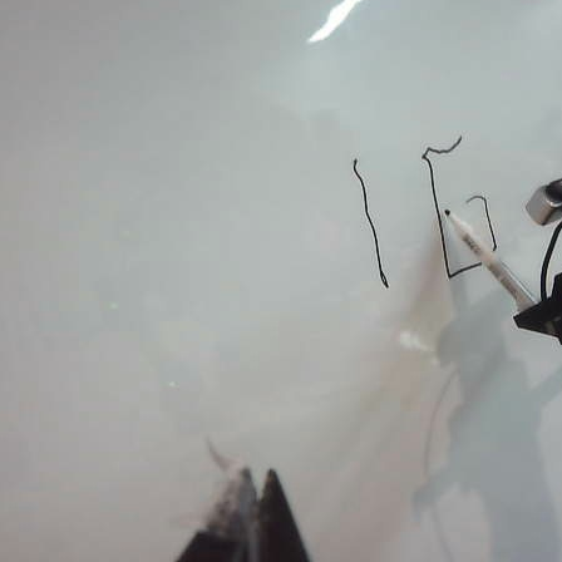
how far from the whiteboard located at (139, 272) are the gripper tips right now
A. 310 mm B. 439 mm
B

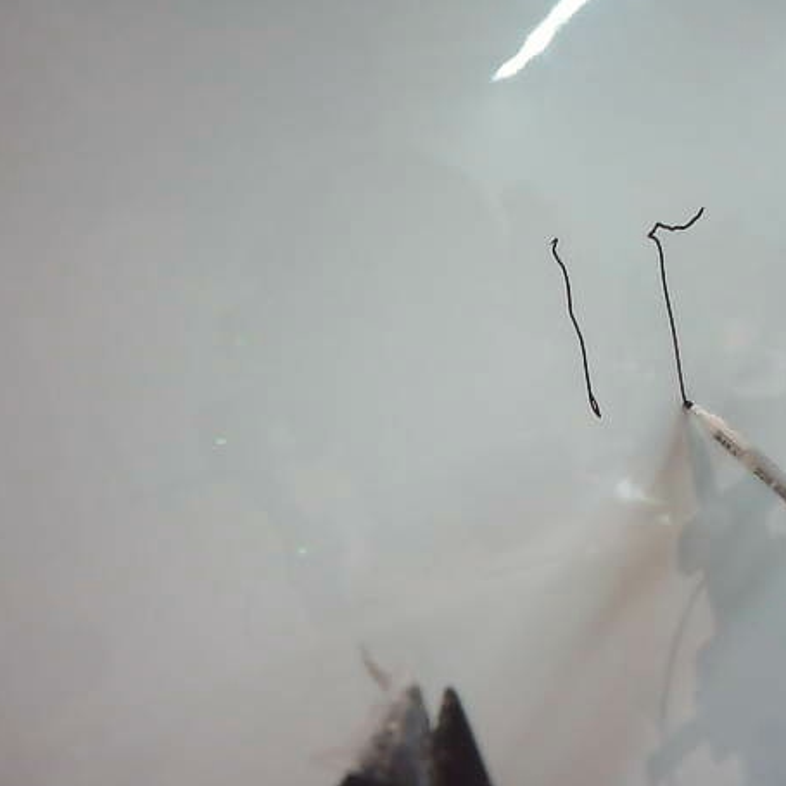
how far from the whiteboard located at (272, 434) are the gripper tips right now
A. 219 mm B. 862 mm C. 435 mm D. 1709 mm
C

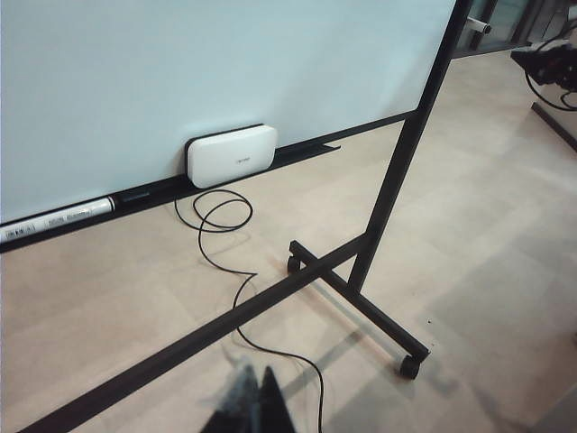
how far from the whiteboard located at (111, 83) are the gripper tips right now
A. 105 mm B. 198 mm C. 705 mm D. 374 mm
D

